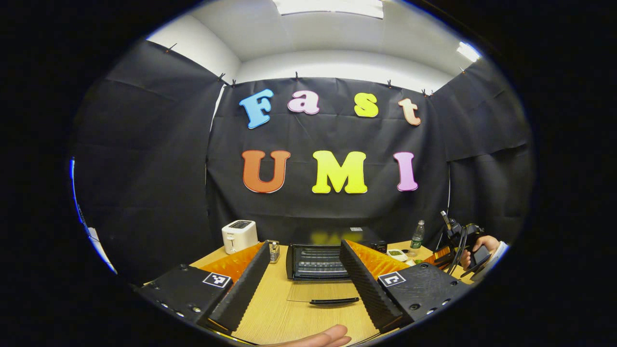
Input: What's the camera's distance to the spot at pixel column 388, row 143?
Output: 89.9 centimetres
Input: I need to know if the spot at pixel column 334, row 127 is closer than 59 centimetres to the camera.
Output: No
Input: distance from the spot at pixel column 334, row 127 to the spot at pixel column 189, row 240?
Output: 122.7 centimetres
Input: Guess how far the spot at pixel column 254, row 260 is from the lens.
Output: 10.1 centimetres
